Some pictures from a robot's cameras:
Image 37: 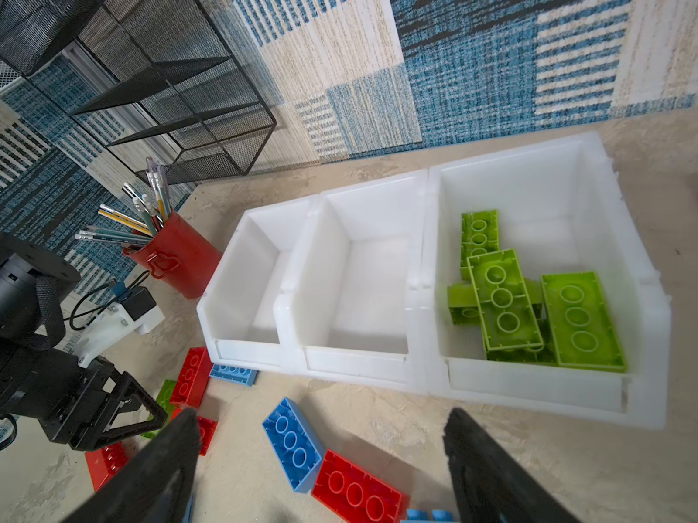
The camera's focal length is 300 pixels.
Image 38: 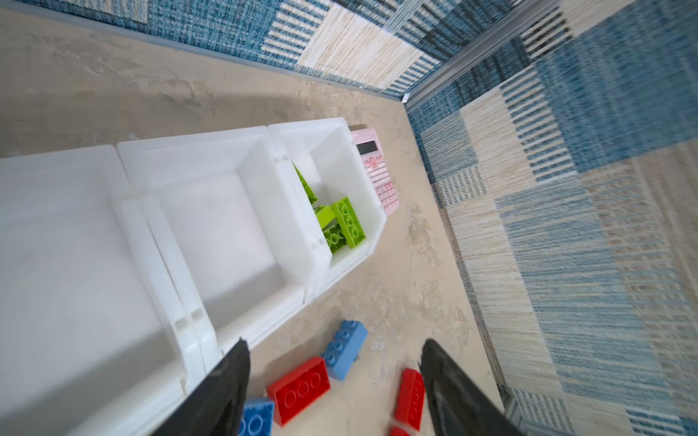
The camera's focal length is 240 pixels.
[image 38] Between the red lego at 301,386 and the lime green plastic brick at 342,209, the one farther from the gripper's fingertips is the lime green plastic brick.
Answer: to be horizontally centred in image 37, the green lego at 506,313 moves left.
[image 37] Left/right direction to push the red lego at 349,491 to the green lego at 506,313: right.
